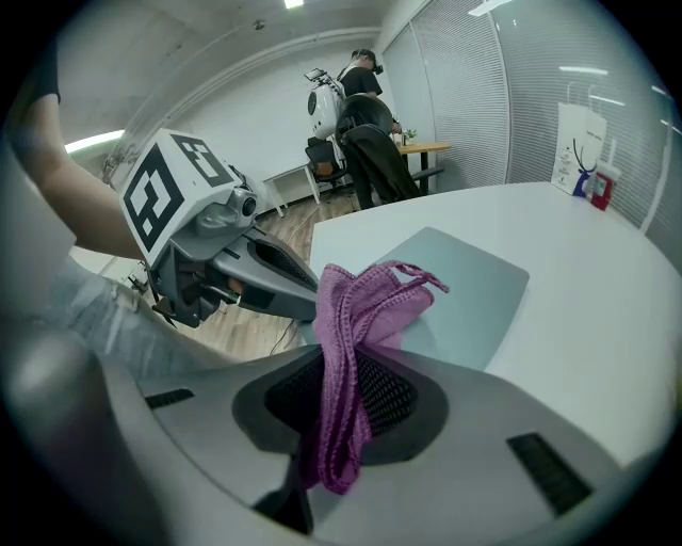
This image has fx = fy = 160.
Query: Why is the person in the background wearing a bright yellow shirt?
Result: The shirt worn by the person in the background is black, not bright yellow.
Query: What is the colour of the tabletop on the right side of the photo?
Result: White.
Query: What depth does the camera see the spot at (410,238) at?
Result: 0.214 m
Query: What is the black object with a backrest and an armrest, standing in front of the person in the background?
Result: An office chair.
